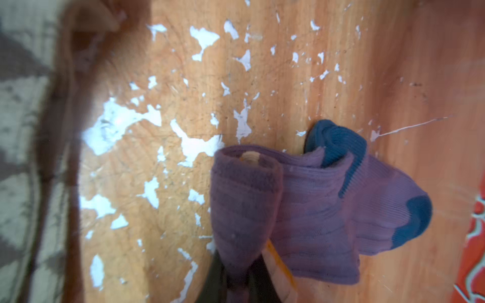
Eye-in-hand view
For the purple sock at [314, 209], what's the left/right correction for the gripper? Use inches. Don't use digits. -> two inches to the right
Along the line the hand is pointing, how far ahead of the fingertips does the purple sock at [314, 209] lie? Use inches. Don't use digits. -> one inch
